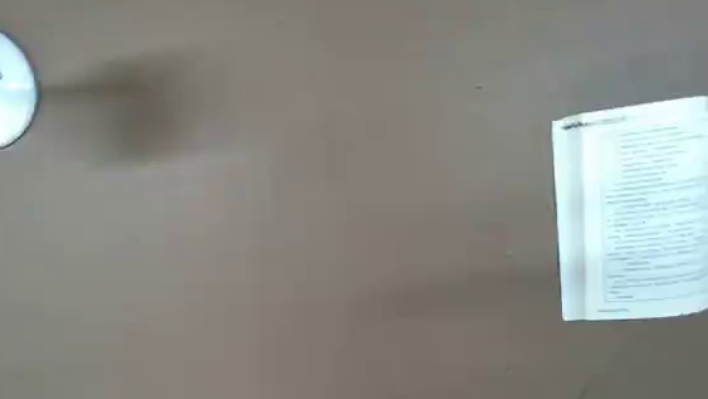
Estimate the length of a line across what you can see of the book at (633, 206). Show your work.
Real size ≈ 23.8 cm
Edges: (629, 107), (638, 317)
Apparent size = sqrt((638 - 629)^2 + (317 - 107)^2) = 210 px
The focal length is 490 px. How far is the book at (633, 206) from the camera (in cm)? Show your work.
Depth = focal length * real size / apparent size = 490 * 23.8 / 210 = 55.5 cm
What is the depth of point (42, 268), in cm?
60.1
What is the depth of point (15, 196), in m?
0.587
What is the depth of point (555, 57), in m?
0.545
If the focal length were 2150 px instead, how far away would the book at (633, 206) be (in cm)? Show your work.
Depth = focal length * real size / apparent size = 2150 * 23.8 / 210 = 243.7 cm
